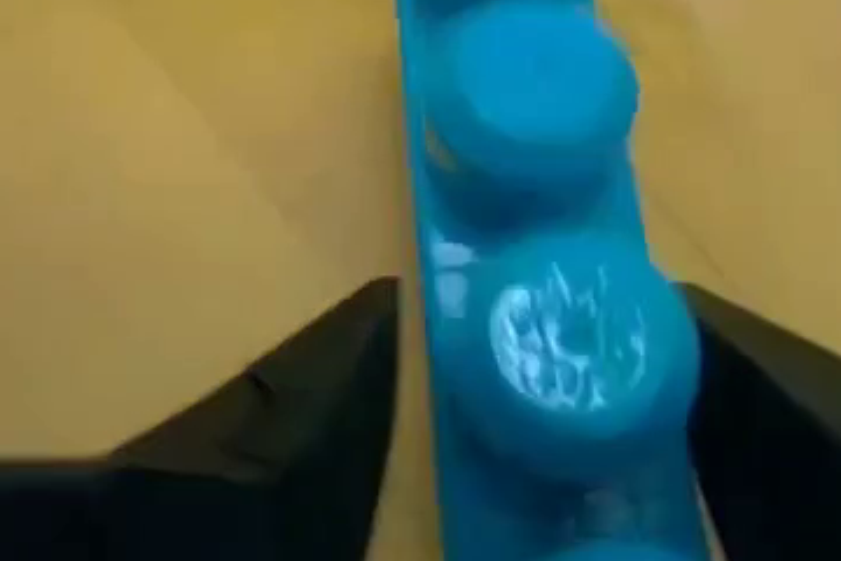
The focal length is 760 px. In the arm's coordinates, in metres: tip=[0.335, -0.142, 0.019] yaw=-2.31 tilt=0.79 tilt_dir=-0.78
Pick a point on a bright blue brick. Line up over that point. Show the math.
Bright blue brick: at (519, 178)
Where the gripper would land: (538, 312)
Gap right in the image ≈ -0.005 m
Gap up in the image ≈ 0.006 m
Image right, in the arm's axes = (cos(yaw), sin(yaw)) = (cos(-2.31), sin(-2.31)) = (-0.674, -0.739)
Image up, in the arm's axes = (-sin(yaw), cos(yaw)) = (0.739, -0.674)
Move = gap right × image right + gap up × image up = -0.005 × (-0.674, -0.739) + 0.006 × (0.739, -0.674) = (0.008, 0.000) m
Target = tip + move = (0.335, -0.142) + (0.008, 0.000) = (0.343, -0.142) m
Distance to move = √(0.008² + 0.000²) = 0.008 m
Lined up before moving (within 0.02 m)? 0.008 < 0.02, so yes
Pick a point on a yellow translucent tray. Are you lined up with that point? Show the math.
Yellow translucent tray: at (66, 157)
Where the gripper would land: (538, 312)
Gap right in the image ≈ -0.087 m
Gap up in the image ≈ 0.038 m
Image right, in the arm's axes = (cos(yaw), sin(yaw)) = (cos(-2.31), sin(-2.31)) = (-0.674, -0.739)
Image up, in the arm's axes = (-sin(yaw), cos(yaw)) = (0.739, -0.674)
Move = gap right × image right + gap up × image up = -0.087 × (-0.674, -0.739) + 0.038 × (0.739, -0.674) = (0.087, 0.039) m
Target = tip + move = (0.335, -0.142) + (0.087, 0.039) = (0.422, -0.103) m
Distance to move = √(0.087² + 0.039²) = 0.095 m
Lined up (within 0.02 m)? 0.095 ≥ 0.02, so no
